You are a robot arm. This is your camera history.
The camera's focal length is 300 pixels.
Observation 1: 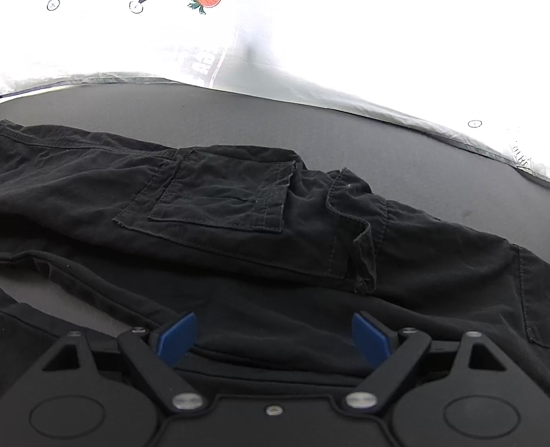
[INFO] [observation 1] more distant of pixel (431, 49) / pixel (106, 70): pixel (106, 70)
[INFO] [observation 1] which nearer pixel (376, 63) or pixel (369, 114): pixel (376, 63)
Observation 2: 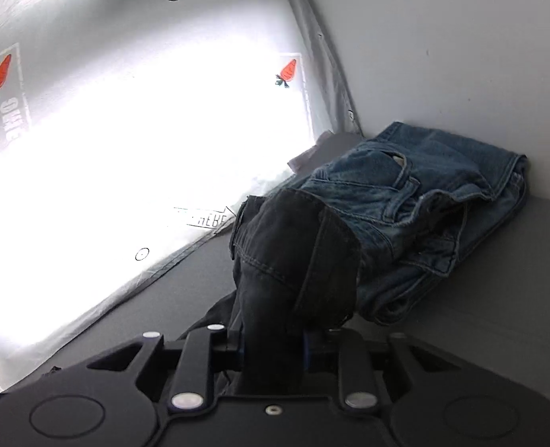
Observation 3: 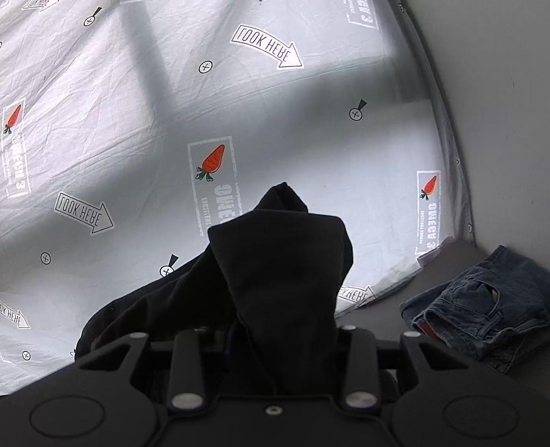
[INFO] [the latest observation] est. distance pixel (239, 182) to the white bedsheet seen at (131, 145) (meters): 0.221
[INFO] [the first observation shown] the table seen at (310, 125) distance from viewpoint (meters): 0.390
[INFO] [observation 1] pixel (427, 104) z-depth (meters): 0.364
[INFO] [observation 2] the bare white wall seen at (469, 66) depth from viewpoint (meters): 0.287
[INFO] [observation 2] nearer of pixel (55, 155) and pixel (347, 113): pixel (55, 155)
